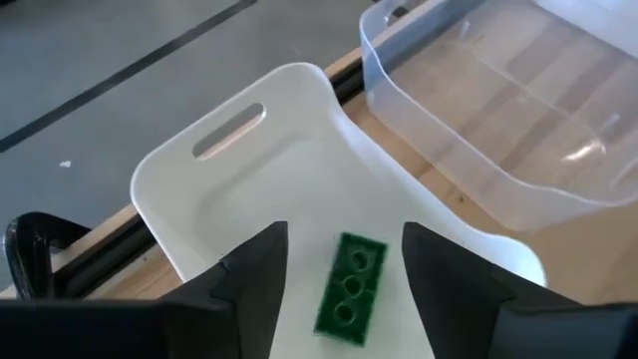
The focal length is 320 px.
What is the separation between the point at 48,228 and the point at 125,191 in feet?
3.88

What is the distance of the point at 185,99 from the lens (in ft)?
4.79

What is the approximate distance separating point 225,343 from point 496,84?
324mm

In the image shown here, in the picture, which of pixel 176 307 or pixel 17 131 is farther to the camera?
pixel 17 131

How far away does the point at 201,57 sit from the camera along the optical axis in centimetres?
156.4

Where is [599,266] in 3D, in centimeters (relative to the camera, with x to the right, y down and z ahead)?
(19.5, 5.9, 22.4)

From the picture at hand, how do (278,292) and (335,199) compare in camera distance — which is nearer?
(278,292)

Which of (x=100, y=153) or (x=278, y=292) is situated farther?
(x=100, y=153)

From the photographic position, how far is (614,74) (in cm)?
29.3

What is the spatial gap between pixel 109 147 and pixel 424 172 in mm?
1502

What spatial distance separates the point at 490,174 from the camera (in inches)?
8.21

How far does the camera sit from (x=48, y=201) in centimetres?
128.9

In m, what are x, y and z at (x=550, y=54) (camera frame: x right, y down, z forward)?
(0.221, -0.123, 0.307)

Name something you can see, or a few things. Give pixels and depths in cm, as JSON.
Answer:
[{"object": "green block", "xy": [350, 284], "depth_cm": 20.9}]

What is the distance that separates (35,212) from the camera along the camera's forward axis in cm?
24.5

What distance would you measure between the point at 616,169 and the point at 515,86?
104 mm

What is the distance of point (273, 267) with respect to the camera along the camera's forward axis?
82mm

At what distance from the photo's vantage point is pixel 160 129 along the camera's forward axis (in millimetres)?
1399
